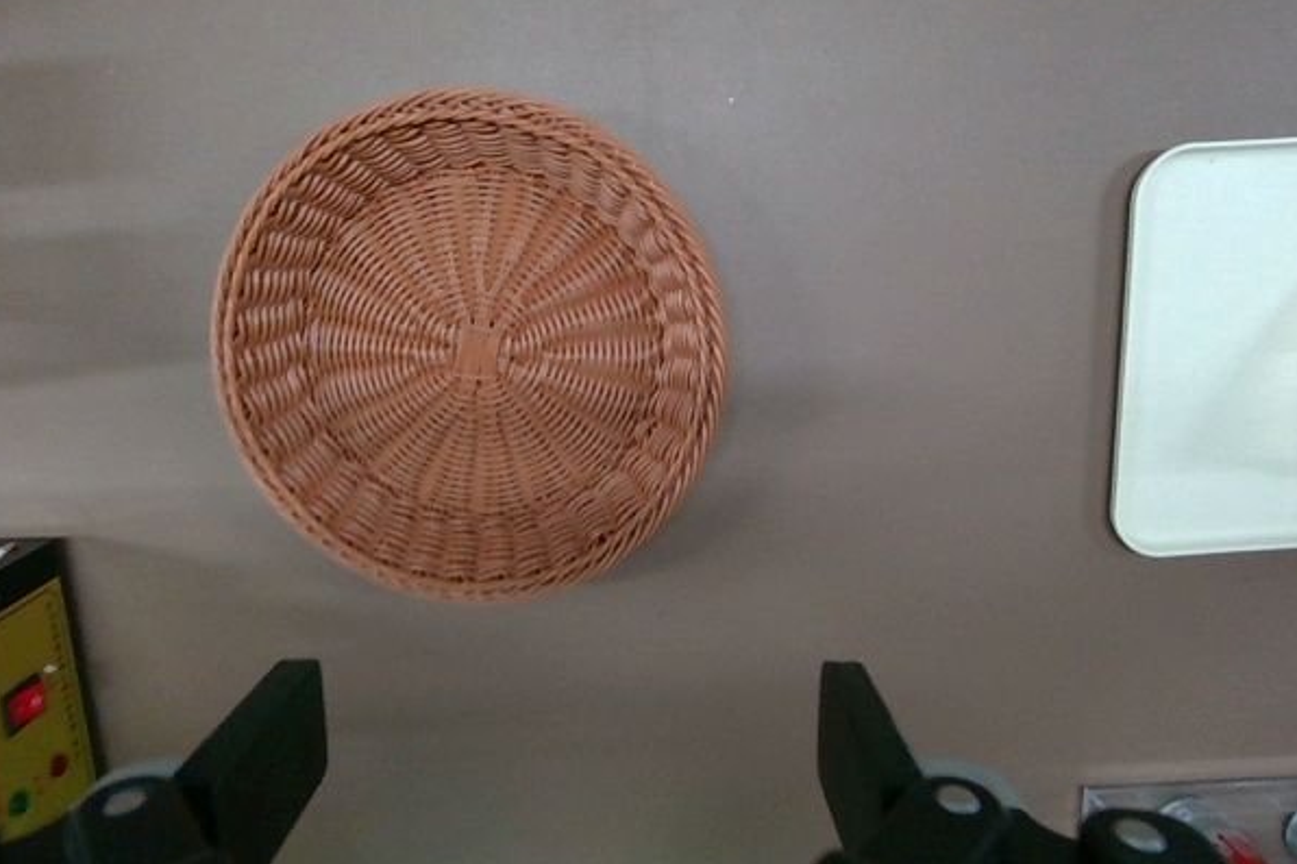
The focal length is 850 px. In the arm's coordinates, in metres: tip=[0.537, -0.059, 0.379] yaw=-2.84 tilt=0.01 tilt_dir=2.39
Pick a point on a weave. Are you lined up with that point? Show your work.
Weave: at (466, 340)
Going straight down, the gripper lands at: (614, 384)
Offset right in the picture ~ -0.090 m
Offset up in the picture ~ 0.028 m
Picture right, in the arm's axes = (cos(yaw), sin(yaw)) = (cos(-2.84), sin(-2.84)) = (-0.955, -0.297)
Picture up, in the arm's axes = (-sin(yaw), cos(yaw)) = (0.297, -0.955)
Move = offset right * picture right + offset up * picture up = -0.090 * (-0.955, -0.297) + 0.028 * (0.297, -0.955) = (0.094, 0.000) m
New position = tip + move = (0.537, -0.059) + (0.094, 0.000) = (0.631, -0.059) m
Distance to move = sqrt(0.094**2 + 0.000**2) = 0.094 m
Lined up (within 0.02 m)? 0.094 >= 0.02, so no
